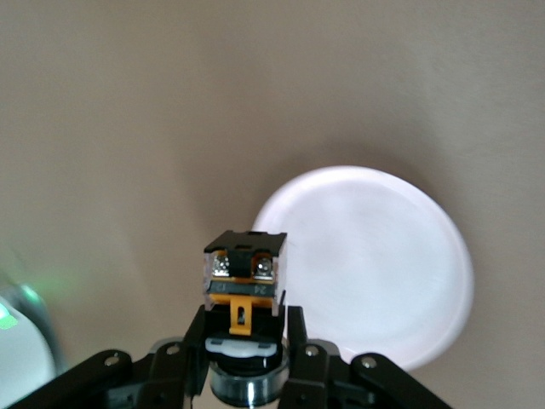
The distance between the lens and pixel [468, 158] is 9.7 in.
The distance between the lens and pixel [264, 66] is 11.5 in.
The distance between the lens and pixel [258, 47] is 11.5 in.
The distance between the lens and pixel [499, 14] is 8.8 in.
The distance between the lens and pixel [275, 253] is 5.1 in.
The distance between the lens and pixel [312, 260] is 12.0 in.
